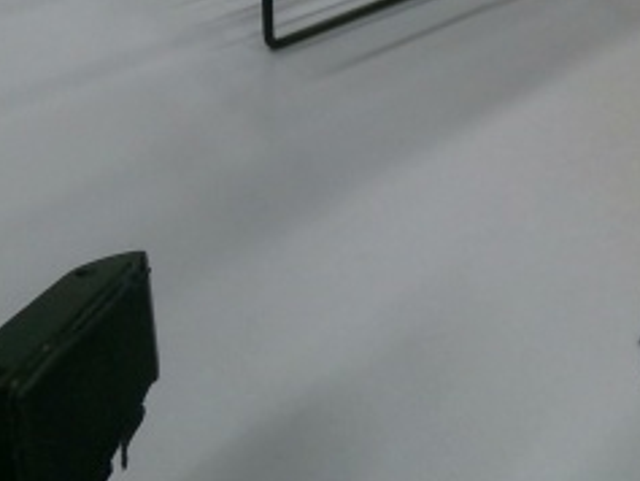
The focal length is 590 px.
Point (201, 298) sits one hundred sixty-seven millimetres from the camera.
Of point (379, 198) and point (279, 358), the one nearer the lens is point (279, 358).
Comparing point (465, 25) with point (255, 176), the object at greater depth is point (465, 25).
The camera is separated from point (193, 201) by one hundred eighty-nine millimetres.
The estimated depth of point (374, 52) from the camera is two hundred forty-seven millimetres.
The actual distance between point (374, 52) and point (255, 176) is close to eighty-eight millimetres.
